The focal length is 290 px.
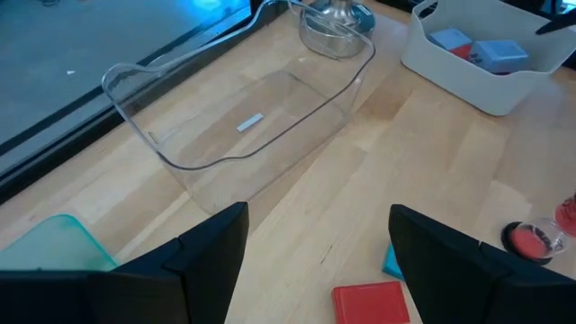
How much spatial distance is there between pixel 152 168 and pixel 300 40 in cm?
32.8

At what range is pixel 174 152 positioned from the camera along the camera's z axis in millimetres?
363

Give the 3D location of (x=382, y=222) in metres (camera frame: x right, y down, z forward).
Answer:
(0.100, 0.063, 0.315)

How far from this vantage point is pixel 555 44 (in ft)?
1.336

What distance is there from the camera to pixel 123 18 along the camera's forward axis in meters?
2.088

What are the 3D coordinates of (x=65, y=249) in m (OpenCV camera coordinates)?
(-0.196, 0.074, 0.250)

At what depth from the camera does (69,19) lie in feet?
6.751

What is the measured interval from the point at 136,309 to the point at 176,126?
374 millimetres

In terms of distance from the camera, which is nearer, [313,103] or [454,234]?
[454,234]

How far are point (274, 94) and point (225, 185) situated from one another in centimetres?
16.4

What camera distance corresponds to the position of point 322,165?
0.357 metres

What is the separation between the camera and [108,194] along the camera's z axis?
328mm

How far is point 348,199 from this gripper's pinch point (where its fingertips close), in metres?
0.230

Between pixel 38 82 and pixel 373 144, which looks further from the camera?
pixel 38 82

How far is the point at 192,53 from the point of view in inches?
17.57

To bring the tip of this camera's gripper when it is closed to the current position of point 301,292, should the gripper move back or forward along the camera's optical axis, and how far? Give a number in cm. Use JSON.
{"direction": "forward", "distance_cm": 16.3}

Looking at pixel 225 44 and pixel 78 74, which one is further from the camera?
pixel 78 74

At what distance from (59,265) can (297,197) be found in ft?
0.751

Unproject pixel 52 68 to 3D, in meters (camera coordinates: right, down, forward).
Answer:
(-1.441, -0.581, 1.745)

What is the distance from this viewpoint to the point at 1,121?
1.494 m

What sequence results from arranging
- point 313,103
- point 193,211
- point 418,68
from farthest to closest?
point 418,68, point 313,103, point 193,211

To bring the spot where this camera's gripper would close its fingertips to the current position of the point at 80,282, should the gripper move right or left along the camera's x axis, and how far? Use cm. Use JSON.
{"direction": "left", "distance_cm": 3.6}

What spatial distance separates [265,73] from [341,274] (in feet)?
1.035

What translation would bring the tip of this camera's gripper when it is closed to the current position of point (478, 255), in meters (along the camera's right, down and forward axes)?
(0.033, 0.002, -0.043)

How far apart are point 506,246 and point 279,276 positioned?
238 mm

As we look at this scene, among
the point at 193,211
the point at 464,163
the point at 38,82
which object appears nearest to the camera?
the point at 193,211

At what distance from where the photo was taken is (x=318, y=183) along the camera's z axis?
342mm
